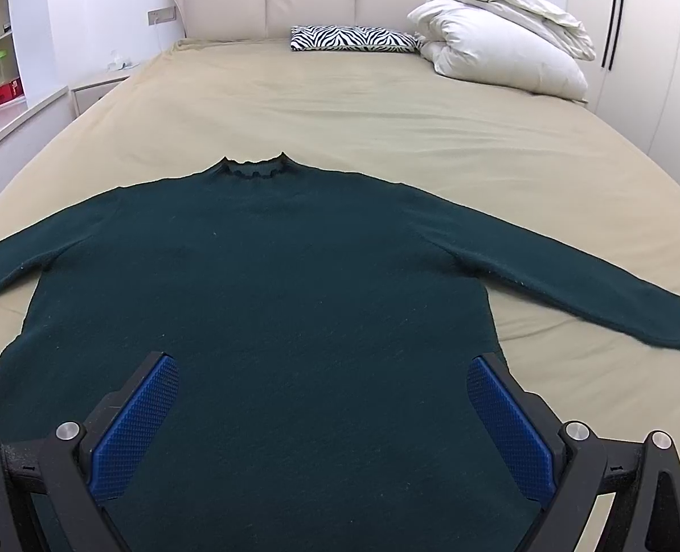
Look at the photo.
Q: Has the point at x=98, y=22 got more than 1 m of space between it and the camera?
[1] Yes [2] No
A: 1
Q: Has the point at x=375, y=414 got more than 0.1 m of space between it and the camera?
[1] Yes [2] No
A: 1
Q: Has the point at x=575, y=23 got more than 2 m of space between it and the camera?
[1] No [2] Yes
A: 1
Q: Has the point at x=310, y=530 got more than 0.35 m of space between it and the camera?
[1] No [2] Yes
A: 1
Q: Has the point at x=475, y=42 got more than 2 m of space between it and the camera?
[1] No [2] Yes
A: 1
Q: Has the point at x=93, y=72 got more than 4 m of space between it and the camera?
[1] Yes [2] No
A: 2
